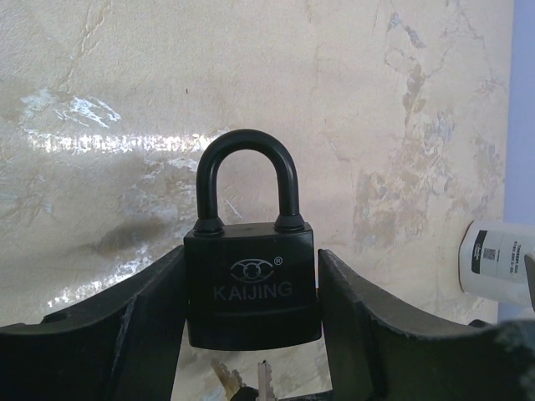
Input: I need the actual distance from the black padlock at x=252, y=273 to the shackle at x=240, y=139, not the on-screen one. Reply in plain English.
Output: 53 millimetres or so.
Input: How far should the jaws open to grab the black padlock? Reply in plain English.
Output: I'd estimate 51 millimetres.
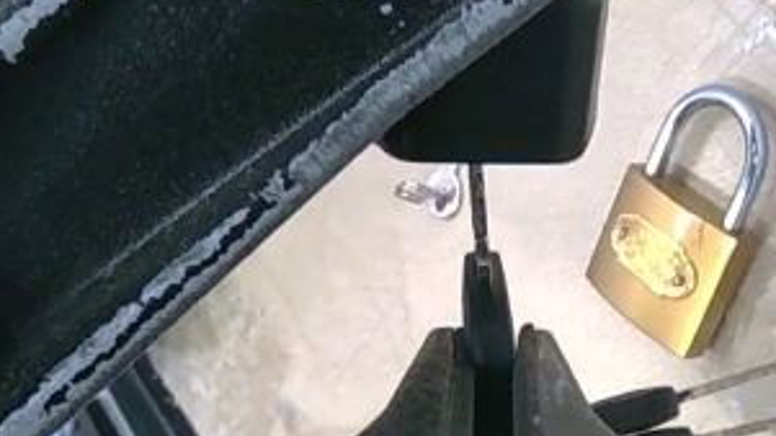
Input: How far should the jaws open to grab the brass padlock? Reply in plain English.
Output: I'd estimate 35 millimetres.
